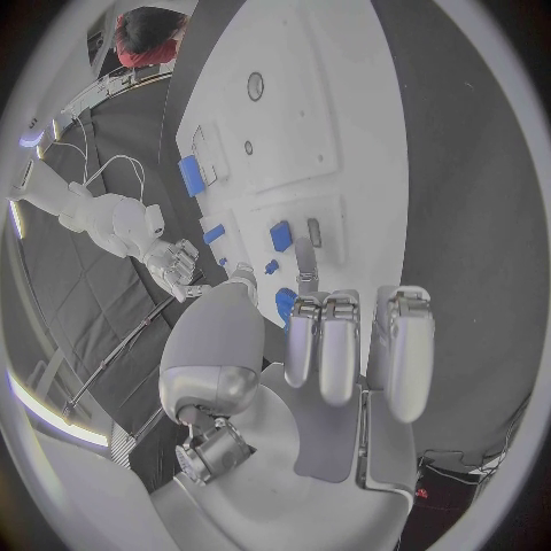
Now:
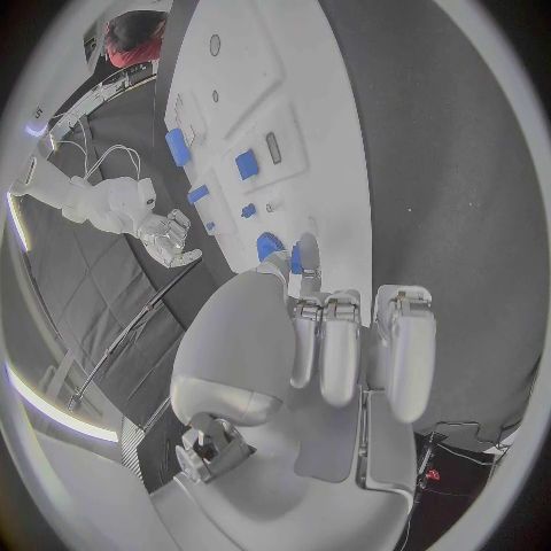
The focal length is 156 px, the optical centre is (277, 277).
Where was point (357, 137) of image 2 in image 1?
[399, 256]
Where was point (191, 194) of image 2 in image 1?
[206, 234]
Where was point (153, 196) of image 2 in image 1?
[161, 225]
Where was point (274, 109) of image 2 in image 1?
[323, 198]
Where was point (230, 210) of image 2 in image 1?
[247, 255]
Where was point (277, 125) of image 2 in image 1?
[323, 215]
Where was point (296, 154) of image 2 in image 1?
[338, 249]
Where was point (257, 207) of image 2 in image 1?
[281, 264]
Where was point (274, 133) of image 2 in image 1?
[318, 221]
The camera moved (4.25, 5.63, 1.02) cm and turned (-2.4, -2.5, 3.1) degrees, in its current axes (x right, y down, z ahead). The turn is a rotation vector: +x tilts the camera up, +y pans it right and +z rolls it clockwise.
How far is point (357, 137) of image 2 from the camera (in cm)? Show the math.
Match in image 1: (399, 256)
Lens distortion: too large to triangulate
Depth by eye: about 8.5 cm
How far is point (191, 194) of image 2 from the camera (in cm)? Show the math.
Match in image 1: (206, 234)
Lens distortion: too large to triangulate
Depth by eye: about 24.4 cm
